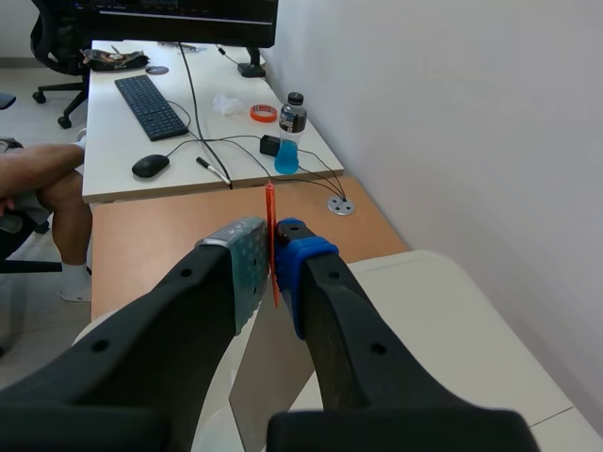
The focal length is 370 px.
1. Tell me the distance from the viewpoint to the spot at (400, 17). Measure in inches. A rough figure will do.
32 inches, roughly.
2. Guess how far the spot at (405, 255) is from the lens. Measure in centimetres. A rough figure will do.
It's roughly 58 centimetres from the lens.
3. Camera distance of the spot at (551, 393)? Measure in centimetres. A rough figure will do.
Depth: 44 centimetres.
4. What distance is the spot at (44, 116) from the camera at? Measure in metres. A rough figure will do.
It's 2.31 metres away.
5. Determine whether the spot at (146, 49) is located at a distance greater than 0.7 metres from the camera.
yes
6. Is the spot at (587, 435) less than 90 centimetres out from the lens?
yes
